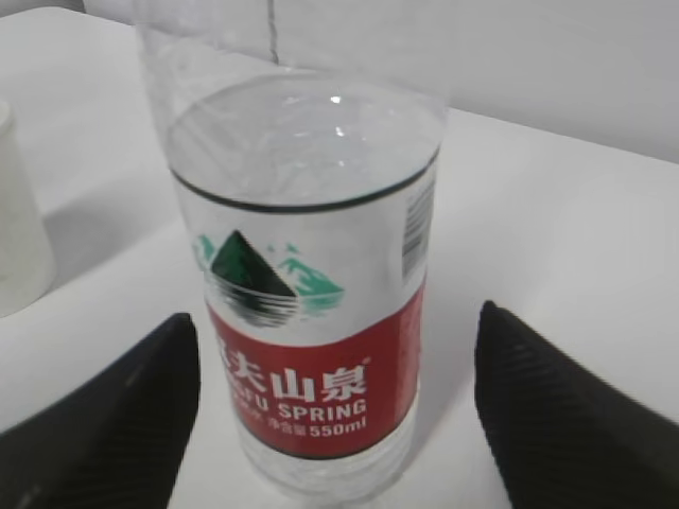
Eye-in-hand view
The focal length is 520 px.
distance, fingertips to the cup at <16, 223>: 206 mm
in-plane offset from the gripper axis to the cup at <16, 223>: left: 151 mm; down: 26 mm
